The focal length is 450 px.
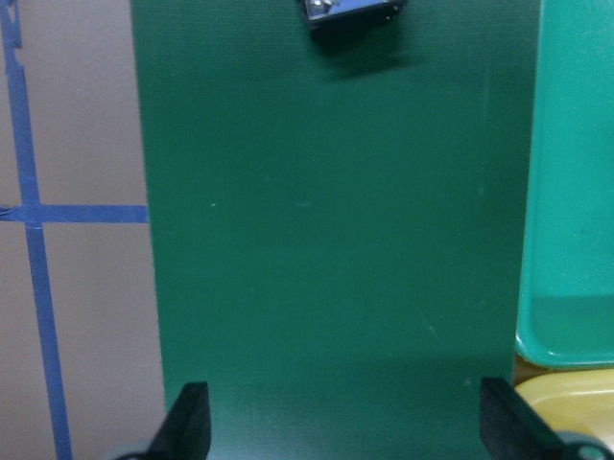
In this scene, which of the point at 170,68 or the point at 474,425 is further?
the point at 474,425

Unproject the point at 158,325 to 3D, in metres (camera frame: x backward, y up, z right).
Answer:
(-0.187, -0.040, -0.063)

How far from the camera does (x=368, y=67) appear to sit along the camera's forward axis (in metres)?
0.168

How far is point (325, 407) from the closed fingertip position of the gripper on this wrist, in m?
0.040

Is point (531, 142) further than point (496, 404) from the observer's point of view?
Yes

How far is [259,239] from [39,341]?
0.175m

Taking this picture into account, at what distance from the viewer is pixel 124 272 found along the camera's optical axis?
0.838ft

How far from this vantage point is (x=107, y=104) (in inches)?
9.35

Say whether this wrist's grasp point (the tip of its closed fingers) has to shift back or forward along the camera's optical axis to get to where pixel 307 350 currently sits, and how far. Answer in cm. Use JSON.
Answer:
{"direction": "forward", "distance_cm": 2.9}

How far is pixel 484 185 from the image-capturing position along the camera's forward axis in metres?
0.176

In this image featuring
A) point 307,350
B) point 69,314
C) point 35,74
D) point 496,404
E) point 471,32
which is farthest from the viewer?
point 69,314

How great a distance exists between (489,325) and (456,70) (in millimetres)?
104

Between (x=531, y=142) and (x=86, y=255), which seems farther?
(x=86, y=255)

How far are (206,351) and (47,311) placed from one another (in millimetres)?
131

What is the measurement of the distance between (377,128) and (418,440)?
5.39 inches

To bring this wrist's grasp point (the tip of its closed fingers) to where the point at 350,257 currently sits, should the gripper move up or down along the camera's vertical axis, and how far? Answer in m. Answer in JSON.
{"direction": "up", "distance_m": 0.047}

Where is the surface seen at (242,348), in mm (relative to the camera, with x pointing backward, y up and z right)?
(-189, -50, -28)

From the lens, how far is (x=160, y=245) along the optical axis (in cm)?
18.0

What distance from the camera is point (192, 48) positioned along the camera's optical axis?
0.166m

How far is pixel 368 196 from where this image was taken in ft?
0.580

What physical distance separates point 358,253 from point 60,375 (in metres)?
0.206

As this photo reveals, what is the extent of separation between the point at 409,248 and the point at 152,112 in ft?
0.374

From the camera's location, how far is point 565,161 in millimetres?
239

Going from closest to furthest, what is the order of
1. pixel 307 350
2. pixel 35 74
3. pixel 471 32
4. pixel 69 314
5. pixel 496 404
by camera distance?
pixel 496 404, pixel 471 32, pixel 307 350, pixel 35 74, pixel 69 314

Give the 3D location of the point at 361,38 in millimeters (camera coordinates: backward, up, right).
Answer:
(-166, 71, 19)

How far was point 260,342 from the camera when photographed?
0.620 ft

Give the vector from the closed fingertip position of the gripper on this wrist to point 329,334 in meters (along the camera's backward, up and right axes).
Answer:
(-0.028, 0.013, -0.003)
